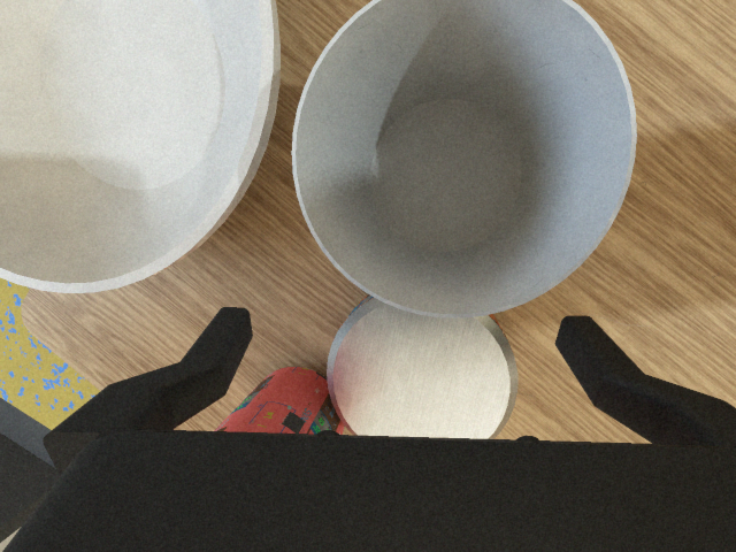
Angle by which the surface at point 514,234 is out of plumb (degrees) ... 4
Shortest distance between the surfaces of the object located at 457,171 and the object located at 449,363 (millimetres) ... 10
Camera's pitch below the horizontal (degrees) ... 76
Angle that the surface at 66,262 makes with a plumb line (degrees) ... 27
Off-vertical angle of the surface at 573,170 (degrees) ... 4
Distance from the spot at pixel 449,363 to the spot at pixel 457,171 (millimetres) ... 88
